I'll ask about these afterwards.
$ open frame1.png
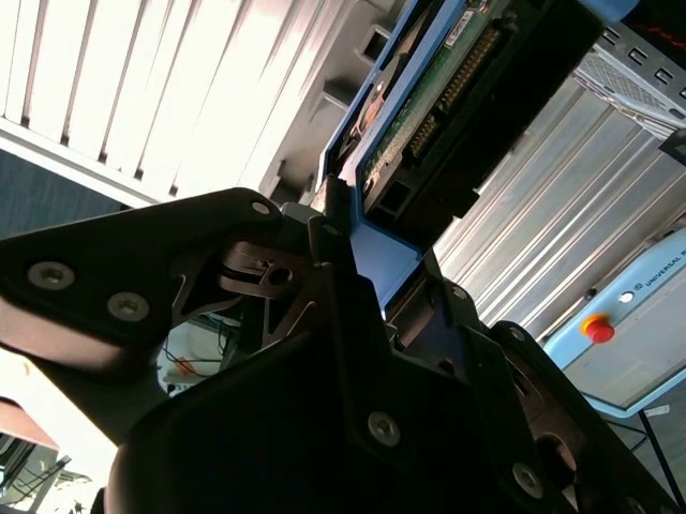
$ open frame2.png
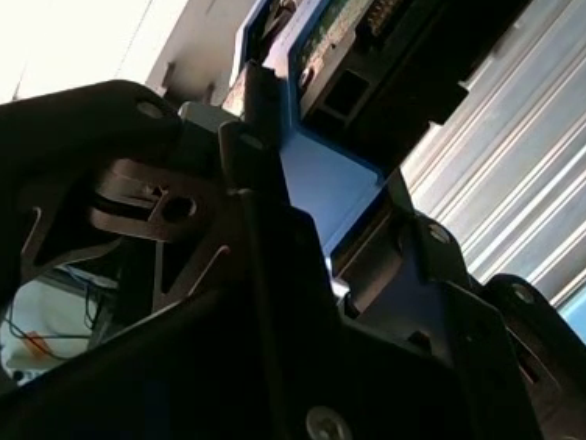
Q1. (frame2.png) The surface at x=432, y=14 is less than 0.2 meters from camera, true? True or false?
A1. true

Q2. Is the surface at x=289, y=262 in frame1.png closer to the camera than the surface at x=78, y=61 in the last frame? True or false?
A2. true

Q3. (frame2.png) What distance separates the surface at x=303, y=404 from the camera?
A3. 0.069 meters

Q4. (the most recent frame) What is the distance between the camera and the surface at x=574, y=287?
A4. 0.590 meters

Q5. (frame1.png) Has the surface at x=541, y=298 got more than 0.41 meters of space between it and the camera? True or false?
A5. true

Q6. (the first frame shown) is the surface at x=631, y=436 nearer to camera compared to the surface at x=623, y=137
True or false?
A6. false

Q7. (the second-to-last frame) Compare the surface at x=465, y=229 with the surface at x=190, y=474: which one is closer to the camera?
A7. the surface at x=190, y=474

